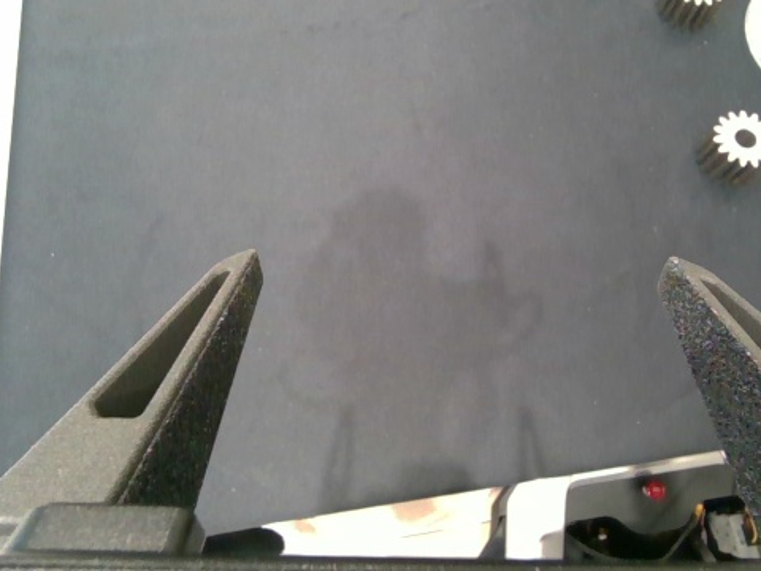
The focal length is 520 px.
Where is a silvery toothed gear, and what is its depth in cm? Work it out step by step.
Location: (738, 149)
Edges: (712, 131), (760, 163)
Span in pixels = √((760 - 712)² + (163 - 131)²) = 58 px
True span ≈ 3.6 cm
Distance from the camera = focal length × true span / span in pixels = 520 × 3.6 / 58 = 32.3 cm
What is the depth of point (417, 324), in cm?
32.9
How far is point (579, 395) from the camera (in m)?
0.317
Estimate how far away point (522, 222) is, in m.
0.348
